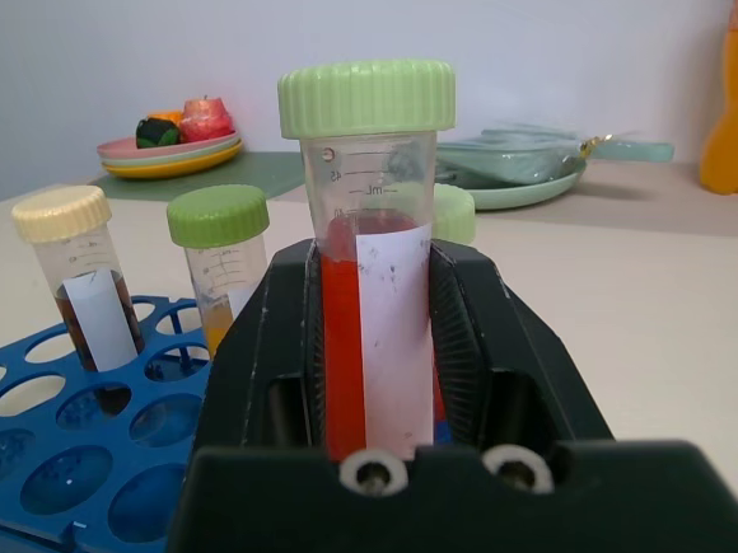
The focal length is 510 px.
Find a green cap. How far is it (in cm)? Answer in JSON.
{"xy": [379, 97], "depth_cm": 7.9}
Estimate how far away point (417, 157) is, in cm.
8.9
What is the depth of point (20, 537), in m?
0.138
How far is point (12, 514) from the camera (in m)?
0.138
